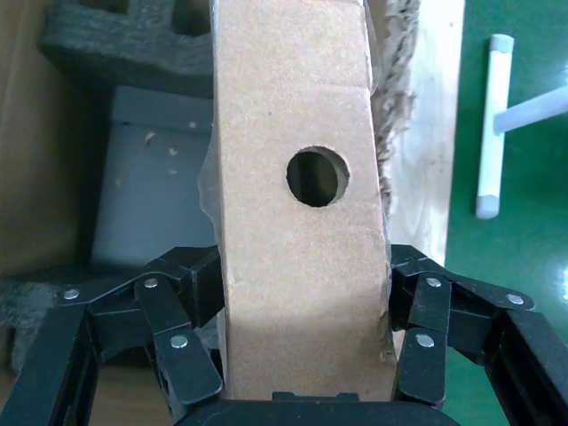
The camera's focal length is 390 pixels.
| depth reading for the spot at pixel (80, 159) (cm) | 44.7 |
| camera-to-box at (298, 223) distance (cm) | 11.8 |
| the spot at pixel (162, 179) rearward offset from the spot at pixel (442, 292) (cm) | 36.6 |
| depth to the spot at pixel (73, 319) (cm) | 9.3 |
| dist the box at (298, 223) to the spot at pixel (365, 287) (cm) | 2.9 |
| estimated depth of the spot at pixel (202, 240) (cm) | 47.9 |
